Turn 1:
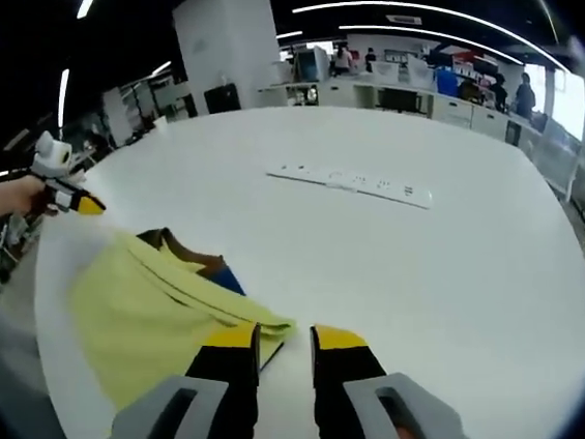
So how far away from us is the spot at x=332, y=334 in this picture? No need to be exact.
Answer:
around 0.09 m
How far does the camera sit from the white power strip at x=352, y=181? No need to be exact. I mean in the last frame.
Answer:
around 0.35 m
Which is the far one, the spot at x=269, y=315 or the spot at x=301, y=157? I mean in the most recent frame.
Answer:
the spot at x=301, y=157
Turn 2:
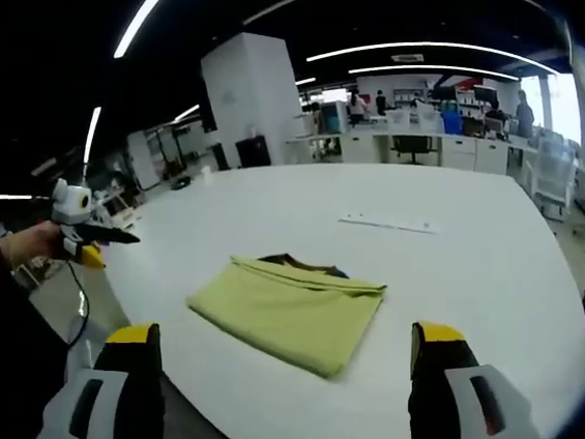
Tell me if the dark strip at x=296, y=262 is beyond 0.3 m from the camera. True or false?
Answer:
true
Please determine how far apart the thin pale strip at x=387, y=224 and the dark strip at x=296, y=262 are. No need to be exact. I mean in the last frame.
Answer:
around 0.27 m
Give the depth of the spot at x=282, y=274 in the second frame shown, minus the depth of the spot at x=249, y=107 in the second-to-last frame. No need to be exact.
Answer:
-2.08 m
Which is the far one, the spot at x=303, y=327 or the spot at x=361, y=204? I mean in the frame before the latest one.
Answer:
the spot at x=361, y=204
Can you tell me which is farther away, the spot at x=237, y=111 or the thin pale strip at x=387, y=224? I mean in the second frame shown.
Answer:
the spot at x=237, y=111
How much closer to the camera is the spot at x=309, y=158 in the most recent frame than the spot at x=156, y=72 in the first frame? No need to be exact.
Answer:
0.57 m
